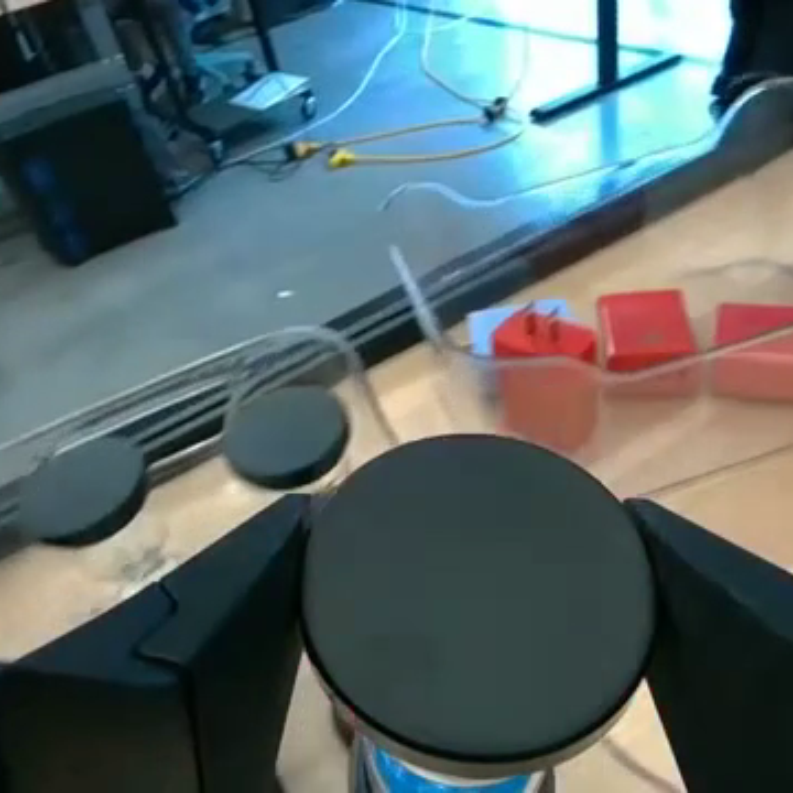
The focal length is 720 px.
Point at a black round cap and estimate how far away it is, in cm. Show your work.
Pixel: (476, 578)
Edges: (302, 613), (655, 613)
Span in pixels = 655 - 302 = 353 px
Actual span ~ 4.3 cm
Depth = focal length * actual span / span in pixels = 720 * 4.3 / 353 = 8.8 cm
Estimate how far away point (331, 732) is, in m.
0.273
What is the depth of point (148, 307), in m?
2.243
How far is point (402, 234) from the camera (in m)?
2.321
